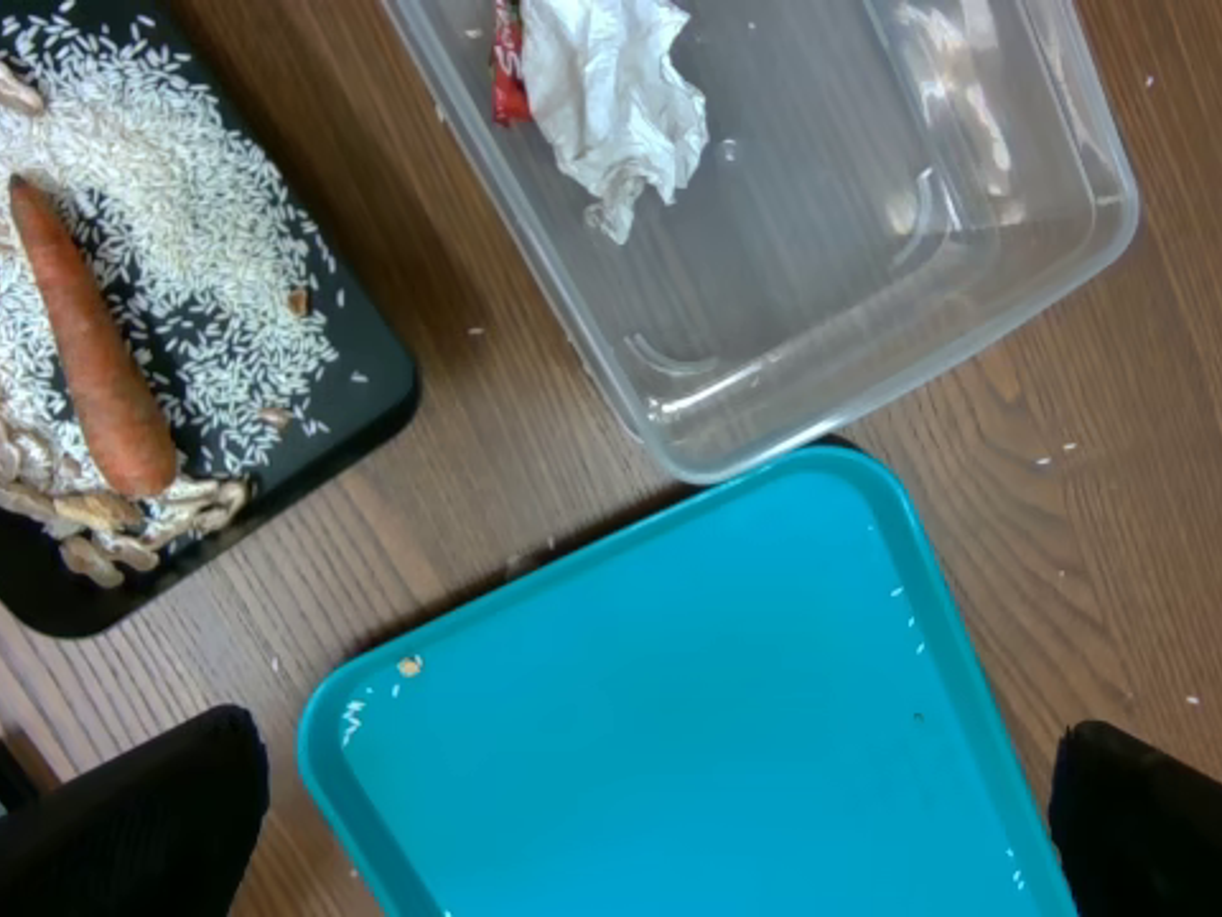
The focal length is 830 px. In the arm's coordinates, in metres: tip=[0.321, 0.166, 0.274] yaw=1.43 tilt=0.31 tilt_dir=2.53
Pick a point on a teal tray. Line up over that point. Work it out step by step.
Teal tray: pixel (691, 734)
Where the gripper would land: (569, 428)
Error right in the image ≈ 0.056 m
Error up in the image ≈ -0.151 m
Image right, in the arm's axes = (cos(yaw), sin(yaw)) = (cos(1.43), sin(1.43)) = (0.140, 0.990)
Image up, in the arm's axes = (-sin(yaw), cos(yaw)) = (-0.990, 0.140)
Move = error right * image right + error up * image up = 0.056 * (0.140, 0.990) + (-0.151) * (-0.990, 0.140) = (0.157, 0.034) m
Target = tip + move = (0.321, 0.166) + (0.157, 0.034) = (0.478, 0.200) m
Length of the move = sqrt(0.157^2 + 0.034^2) = 0.161 m
Lined up before moving (within 0.02 m)? 0.161 >= 0.02, so no
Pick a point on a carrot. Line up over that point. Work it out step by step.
Carrot: pixel (118, 411)
Where the gripper would land: (569, 428)
Error right in the image ≈ -0.172 m
Error up in the image ≈ 0.012 m
Image right, in the arm's axes = (cos(yaw), sin(yaw)) = (cos(1.43), sin(1.43)) = (0.140, 0.990)
Image up, in the arm's axes = (-sin(yaw), cos(yaw)) = (-0.990, 0.140)
Move = error right * image right + error up * image up = -0.172 * (0.140, 0.990) + 0.012 * (-0.990, 0.140) = (-0.036, -0.169) m
Target = tip + move = (0.321, 0.166) + (-0.036, -0.169) = (0.285, -0.003) m
Length of the move = sqrt((-0.036)^2 + (-0.169)^2) = 0.173 m
Lined up before moving (within 0.02 m)? 0.173 >= 0.02, so no
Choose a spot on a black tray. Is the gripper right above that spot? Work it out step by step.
Black tray: pixel (62, 607)
Where the gripper would land: (569, 428)
Error right in the image ≈ -0.210 m
Error up in the image ≈ -0.071 m
Image right, in the arm's axes = (cos(yaw), sin(yaw)) = (cos(1.43), sin(1.43)) = (0.140, 0.990)
Image up, in the arm's axes = (-sin(yaw), cos(yaw)) = (-0.990, 0.140)
Move = error right * image right + error up * image up = -0.210 * (0.140, 0.990) + (-0.071) * (-0.990, 0.140) = (0.041, -0.218) m
Target = tip + move = (0.321, 0.166) + (0.041, -0.218) = (0.362, -0.052) m
Length of the move = sqrt(0.041^2 + (-0.218)^2) = 0.222 m
Lined up (within 0.02 m)? 0.222 >= 0.02, so no
